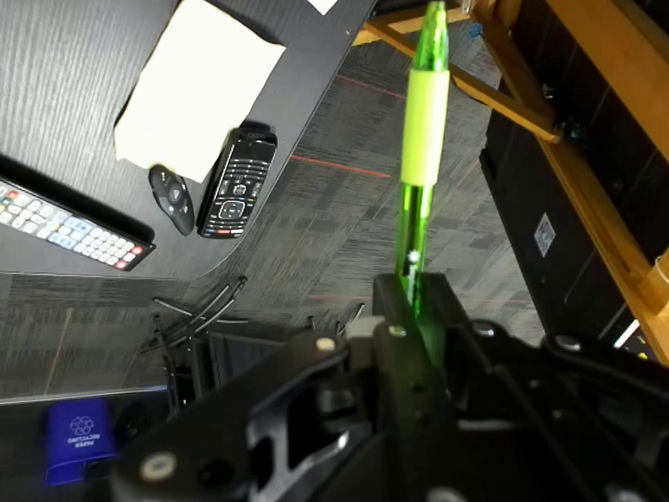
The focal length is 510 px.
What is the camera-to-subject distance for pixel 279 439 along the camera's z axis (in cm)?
10.4

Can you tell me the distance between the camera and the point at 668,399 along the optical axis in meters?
0.10

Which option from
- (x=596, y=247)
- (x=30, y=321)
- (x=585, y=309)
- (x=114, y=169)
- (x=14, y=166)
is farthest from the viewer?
(x=30, y=321)

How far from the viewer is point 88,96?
42.8 cm

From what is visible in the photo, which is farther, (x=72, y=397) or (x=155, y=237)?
(x=72, y=397)

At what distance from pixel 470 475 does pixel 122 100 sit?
452mm

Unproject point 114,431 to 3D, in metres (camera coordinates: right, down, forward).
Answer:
(-1.196, 0.980, 2.734)

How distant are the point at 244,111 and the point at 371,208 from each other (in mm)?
1835

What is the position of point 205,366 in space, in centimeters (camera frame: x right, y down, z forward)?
(-61.1, 54.7, 240.1)

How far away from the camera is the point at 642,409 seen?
0.350ft

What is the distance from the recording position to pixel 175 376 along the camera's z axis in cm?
252.7

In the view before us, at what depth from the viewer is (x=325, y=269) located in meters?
2.55

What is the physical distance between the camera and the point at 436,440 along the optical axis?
83mm

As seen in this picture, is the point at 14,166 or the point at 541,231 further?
the point at 541,231

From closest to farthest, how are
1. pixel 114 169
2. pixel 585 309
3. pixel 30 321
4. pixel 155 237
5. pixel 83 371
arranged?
pixel 114 169, pixel 155 237, pixel 585 309, pixel 30 321, pixel 83 371

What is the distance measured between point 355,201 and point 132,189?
1.75m

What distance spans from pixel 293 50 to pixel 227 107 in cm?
8.2

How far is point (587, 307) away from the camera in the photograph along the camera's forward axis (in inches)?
46.11

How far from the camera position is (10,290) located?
6.343 ft

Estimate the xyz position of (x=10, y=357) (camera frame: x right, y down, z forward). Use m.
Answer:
(-1.459, 0.479, 2.251)

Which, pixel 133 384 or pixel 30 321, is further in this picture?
pixel 133 384

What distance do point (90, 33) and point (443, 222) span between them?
2.33 meters

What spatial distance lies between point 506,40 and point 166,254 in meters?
1.25
